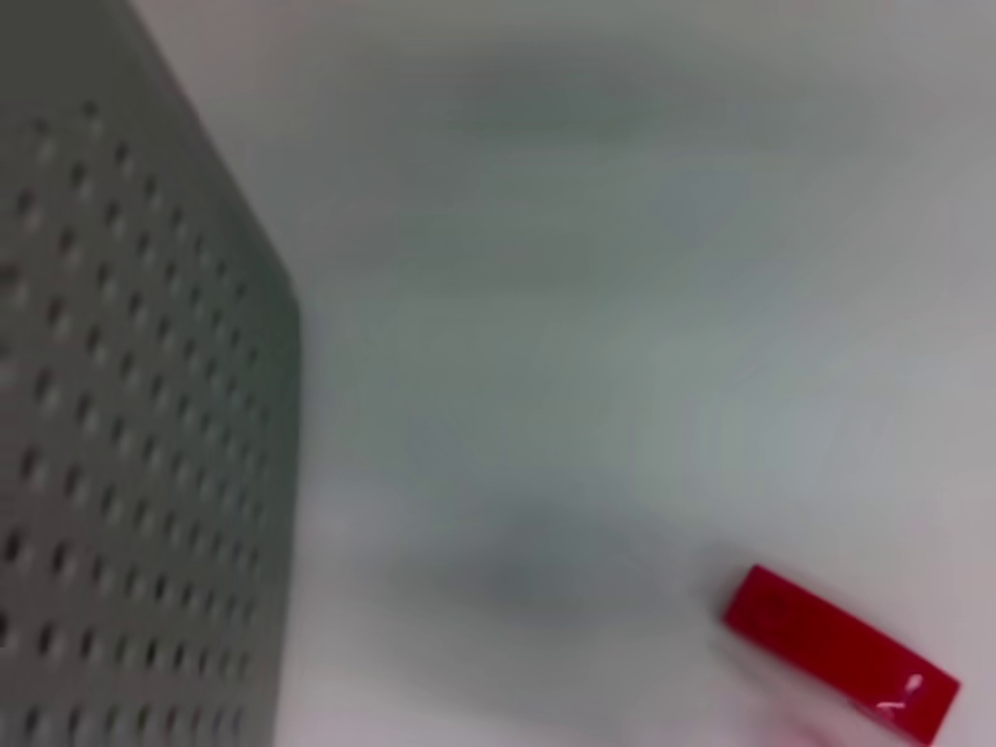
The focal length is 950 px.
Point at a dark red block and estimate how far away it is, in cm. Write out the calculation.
Location: (890, 683)
Endpoints: (825, 681), (861, 621)
Size in pixels = √((861 − 825)² + (681 − 621)²) = 70 px
Actual size ≈ 1.5 cm
Depth = focal length × actual size / size in pixels = 950 × 1.5 / 70 = 20.4 cm
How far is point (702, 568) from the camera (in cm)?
22.2
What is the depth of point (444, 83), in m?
0.273
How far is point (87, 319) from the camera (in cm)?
12.9
